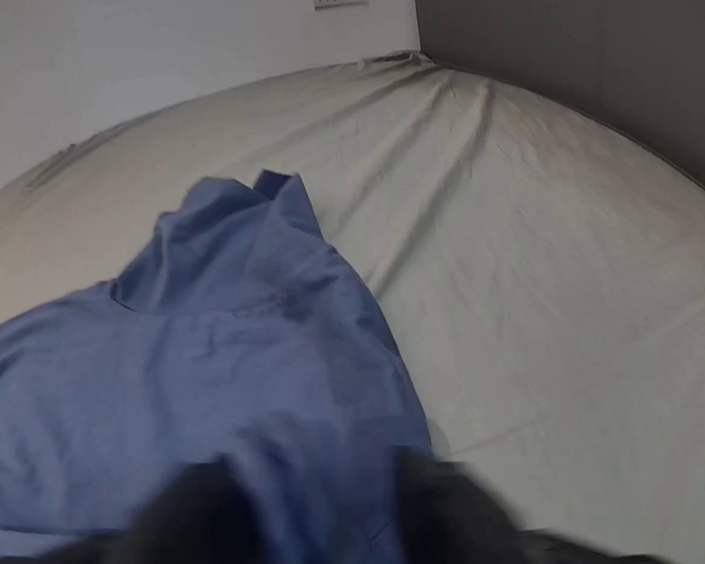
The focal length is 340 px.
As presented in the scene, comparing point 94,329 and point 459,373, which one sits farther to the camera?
point 94,329

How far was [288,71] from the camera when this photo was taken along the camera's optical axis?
96.0 cm

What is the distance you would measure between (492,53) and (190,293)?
33.36 inches

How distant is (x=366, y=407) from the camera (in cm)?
17.3

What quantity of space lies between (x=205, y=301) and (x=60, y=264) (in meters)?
0.258

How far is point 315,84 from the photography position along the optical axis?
0.743 metres

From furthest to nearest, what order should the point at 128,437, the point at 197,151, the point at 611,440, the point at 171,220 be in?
the point at 197,151, the point at 171,220, the point at 128,437, the point at 611,440

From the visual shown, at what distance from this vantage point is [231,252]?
24.7cm

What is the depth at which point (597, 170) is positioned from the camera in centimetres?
33.6

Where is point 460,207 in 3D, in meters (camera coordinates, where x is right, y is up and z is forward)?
(0.095, 0.066, 0.288)

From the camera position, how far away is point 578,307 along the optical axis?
19.6 centimetres

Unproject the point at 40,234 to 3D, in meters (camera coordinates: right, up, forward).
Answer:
(-0.489, 0.086, 0.382)

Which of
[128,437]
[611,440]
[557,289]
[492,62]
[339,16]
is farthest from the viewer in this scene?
[339,16]

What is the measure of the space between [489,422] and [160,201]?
1.346ft

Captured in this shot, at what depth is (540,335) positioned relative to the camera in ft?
0.606

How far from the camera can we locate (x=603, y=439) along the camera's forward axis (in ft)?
0.437

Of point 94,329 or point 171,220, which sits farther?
point 171,220

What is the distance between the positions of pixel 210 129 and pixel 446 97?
0.443m

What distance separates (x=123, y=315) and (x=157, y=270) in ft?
0.145

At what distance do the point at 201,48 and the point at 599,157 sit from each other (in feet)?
3.503

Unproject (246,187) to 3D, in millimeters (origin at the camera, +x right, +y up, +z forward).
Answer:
(-92, 83, 282)

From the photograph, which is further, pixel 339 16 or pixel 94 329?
pixel 339 16

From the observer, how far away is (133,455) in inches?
6.42
